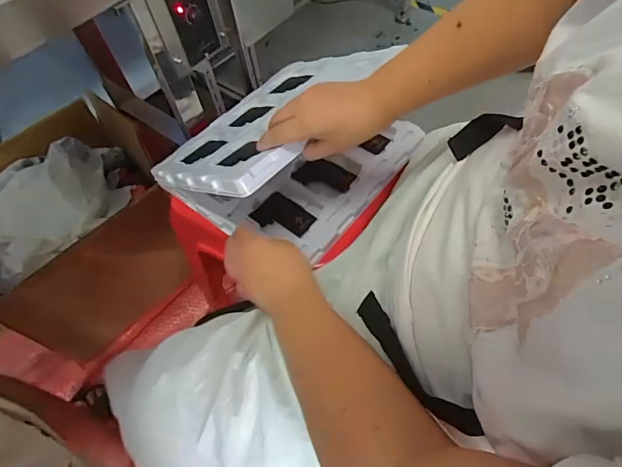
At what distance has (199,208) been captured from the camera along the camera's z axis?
0.575 metres

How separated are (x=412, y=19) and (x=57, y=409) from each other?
1.766m

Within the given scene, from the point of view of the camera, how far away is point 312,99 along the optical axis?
398 millimetres

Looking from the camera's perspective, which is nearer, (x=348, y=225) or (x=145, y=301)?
(x=348, y=225)

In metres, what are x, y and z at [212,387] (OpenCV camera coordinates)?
(-0.083, 0.131, 0.345)

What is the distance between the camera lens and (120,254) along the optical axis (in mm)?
830

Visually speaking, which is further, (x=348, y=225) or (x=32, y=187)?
(x=32, y=187)

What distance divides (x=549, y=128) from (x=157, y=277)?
2.932ft

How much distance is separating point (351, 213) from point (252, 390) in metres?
0.286

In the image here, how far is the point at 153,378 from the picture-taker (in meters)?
0.376

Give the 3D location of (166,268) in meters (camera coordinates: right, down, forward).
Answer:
(-0.326, 0.078, 0.924)

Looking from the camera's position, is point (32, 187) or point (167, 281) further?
point (167, 281)

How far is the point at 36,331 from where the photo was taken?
2.587ft

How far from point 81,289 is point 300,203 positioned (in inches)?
20.68

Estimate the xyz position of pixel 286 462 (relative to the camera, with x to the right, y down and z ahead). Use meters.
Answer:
(-0.019, 0.182, 0.319)

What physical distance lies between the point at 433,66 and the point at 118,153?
2.611 feet

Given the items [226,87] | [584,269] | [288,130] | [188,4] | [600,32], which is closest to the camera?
[584,269]

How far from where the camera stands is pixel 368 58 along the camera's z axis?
57.0 centimetres

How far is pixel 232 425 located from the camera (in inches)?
12.87

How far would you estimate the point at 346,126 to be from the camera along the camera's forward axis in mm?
389

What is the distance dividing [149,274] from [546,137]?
876 mm

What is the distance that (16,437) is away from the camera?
0.383m

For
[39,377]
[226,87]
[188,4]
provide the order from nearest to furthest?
[188,4] < [39,377] < [226,87]
